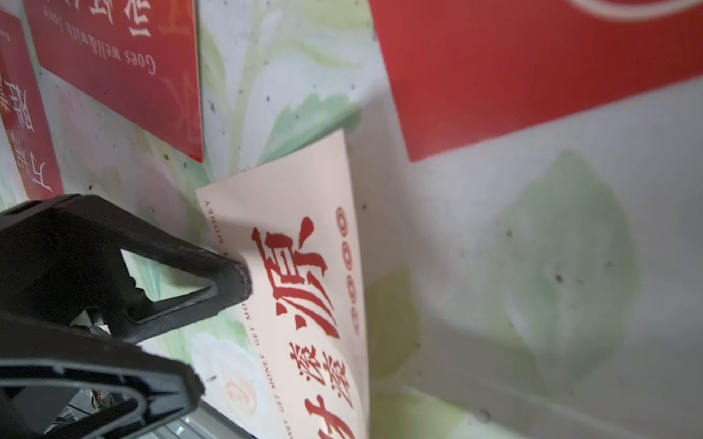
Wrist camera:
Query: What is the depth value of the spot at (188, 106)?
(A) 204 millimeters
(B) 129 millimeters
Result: B
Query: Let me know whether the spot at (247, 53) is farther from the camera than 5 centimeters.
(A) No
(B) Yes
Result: B
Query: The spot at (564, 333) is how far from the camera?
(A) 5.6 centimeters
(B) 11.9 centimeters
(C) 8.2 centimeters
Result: C
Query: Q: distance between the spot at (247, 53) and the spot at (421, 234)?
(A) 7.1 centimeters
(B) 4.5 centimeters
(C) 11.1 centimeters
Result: A
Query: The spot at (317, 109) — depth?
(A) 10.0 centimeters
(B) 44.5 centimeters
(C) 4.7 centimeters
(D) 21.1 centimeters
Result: A
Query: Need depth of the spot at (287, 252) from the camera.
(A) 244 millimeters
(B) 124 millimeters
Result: B
